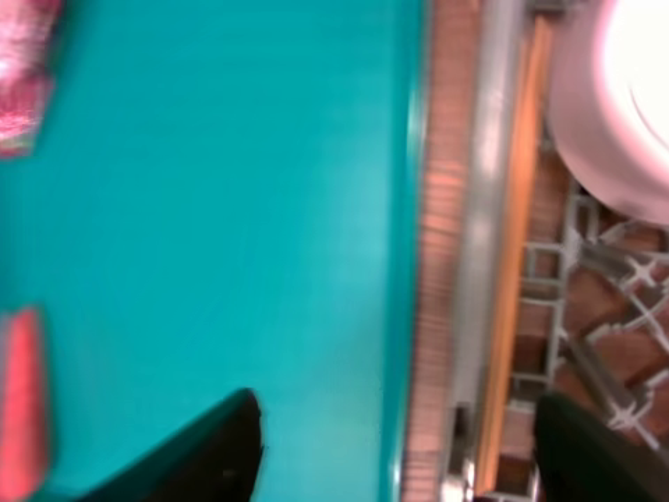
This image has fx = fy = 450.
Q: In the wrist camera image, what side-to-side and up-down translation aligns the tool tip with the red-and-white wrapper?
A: 235 millimetres to the left, 80 millimetres up
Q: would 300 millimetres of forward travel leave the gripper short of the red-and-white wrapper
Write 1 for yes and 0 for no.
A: 0
